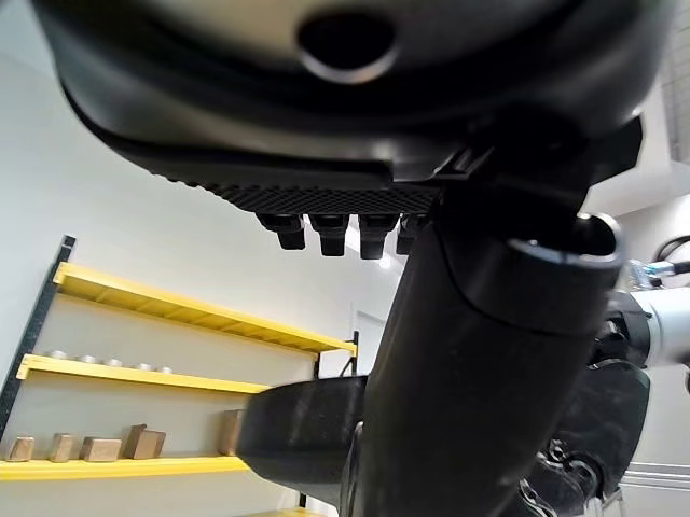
point 514,284 range from camera = 7 centimeters.
point 371,499 / point 574,343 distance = 7 centimeters.
camera depth of point 371,499 = 10 centimeters.
est. distance point 513,423 to point 203,175 = 9 centimeters.
